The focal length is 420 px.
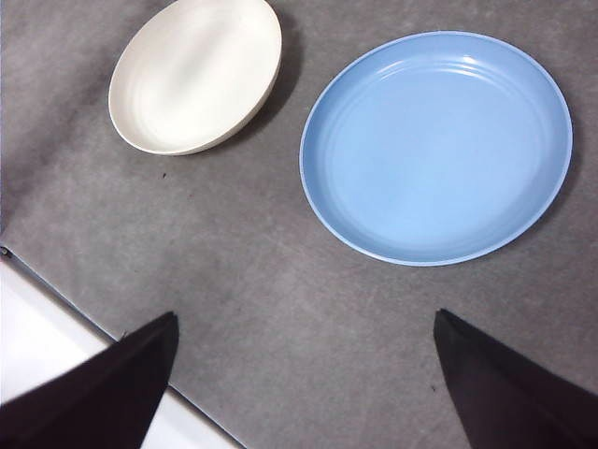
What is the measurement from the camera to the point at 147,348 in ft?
0.331

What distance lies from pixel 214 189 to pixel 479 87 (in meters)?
0.247

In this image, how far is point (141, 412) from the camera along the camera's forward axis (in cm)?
10.0

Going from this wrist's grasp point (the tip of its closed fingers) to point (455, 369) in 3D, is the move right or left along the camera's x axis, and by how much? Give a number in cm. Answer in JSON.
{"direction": "right", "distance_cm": 3.7}

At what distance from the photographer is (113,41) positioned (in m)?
0.521

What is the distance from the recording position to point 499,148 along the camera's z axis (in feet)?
1.054

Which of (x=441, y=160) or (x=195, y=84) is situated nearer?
(x=441, y=160)

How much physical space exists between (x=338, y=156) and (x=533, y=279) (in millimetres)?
175

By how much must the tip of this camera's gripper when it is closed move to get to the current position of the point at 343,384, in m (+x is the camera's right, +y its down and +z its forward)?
(0.026, 0.088, 0.183)

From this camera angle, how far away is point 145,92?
1.508ft

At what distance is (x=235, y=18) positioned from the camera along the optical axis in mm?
448

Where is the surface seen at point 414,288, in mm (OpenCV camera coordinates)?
(80, 49, 313)

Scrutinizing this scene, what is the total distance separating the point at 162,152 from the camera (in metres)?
0.401

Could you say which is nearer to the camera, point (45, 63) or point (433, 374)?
point (433, 374)

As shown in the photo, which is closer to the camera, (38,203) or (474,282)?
(474,282)

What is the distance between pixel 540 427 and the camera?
76 mm

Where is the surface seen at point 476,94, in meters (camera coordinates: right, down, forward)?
(0.138, -0.104, 0.341)

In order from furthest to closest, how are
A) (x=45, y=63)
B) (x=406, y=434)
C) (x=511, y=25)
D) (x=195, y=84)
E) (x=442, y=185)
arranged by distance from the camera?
(x=45, y=63)
(x=195, y=84)
(x=511, y=25)
(x=442, y=185)
(x=406, y=434)

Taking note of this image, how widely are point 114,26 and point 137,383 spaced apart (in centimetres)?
55.6

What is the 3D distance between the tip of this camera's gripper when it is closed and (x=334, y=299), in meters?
0.209

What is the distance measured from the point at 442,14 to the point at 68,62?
1.480ft

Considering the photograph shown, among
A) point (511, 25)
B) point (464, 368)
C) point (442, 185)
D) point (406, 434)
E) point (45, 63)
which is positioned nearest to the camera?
point (464, 368)

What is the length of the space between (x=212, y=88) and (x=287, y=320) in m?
0.249

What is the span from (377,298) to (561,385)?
0.788 ft

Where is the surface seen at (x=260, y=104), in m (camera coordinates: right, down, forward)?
(-0.043, -0.110, 0.389)

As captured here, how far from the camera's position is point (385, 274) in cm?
32.3

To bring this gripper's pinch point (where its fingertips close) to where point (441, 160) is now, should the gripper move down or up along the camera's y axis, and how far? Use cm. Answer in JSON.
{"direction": "up", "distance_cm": 7.9}
